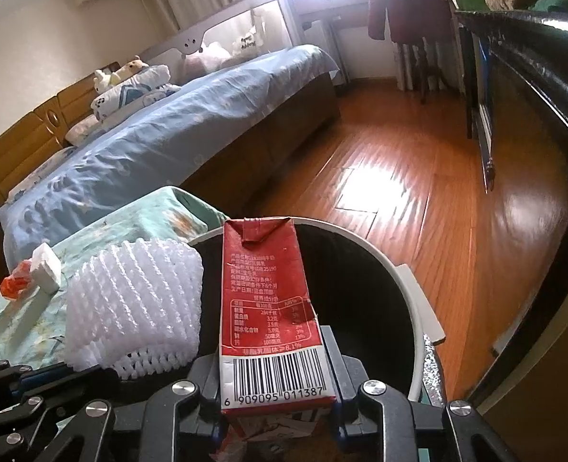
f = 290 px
<question>Please give distance of the point at (351, 182) from the foam sleeve near (135, 311). Measure in m. Answer in JSON.</question>
<answer>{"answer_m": 1.152}</answer>
<question>Depth estimate for the point at (415, 109), please. Measure in m. Answer in JSON.</question>
<answer>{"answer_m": 1.626}</answer>
<question>How far is the bed near (173, 134) to the point at (415, 109)? Measure in m. Answer in JSON.</question>
<answer>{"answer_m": 1.500}</answer>
<question>Guess how far the red milk carton near (268, 306) is from the lens. Measure in m. Answer in JSON.</question>
<answer>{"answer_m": 0.097}</answer>
<question>Could you estimate how far the bed near (173, 134) is from the camera? Measure in m. Answer in JSON.</question>
<answer>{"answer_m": 0.805}</answer>
<question>How far back from the lens is the foam sleeve near (135, 311)? Measure in m. Answer in JSON.</question>
<answer>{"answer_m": 0.106}</answer>
